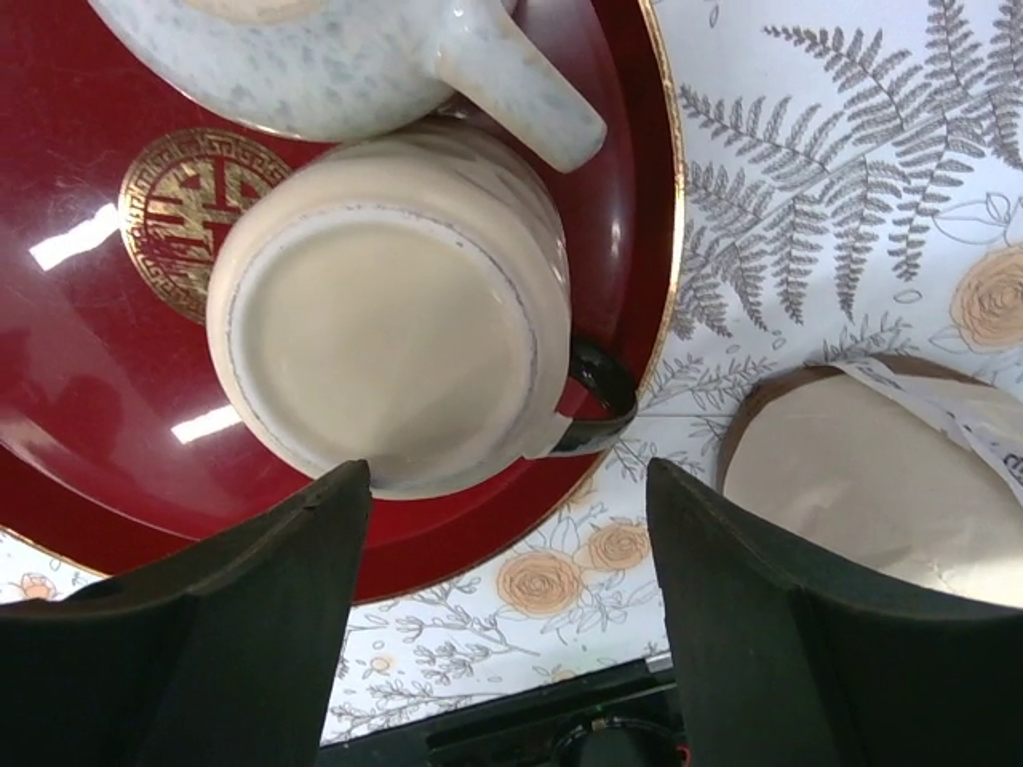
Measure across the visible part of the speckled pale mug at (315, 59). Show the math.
True span ~ 9.4 cm
Edge pixels: (115, 35), (578, 91)
Apparent span = sqrt((578 - 115)**2 + (91 - 35)**2) = 466 px
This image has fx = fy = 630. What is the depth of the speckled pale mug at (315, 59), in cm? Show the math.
Depth = focal length * true span / apparent span = 630 * 9.4 / 466 = 12.7 cm
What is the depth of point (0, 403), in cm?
24.7
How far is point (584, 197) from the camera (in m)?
0.205
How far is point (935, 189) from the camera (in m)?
0.204
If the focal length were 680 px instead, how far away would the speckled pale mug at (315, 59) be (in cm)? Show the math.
Depth = focal length * true span / apparent span = 680 * 9.4 / 466 = 13.7 cm
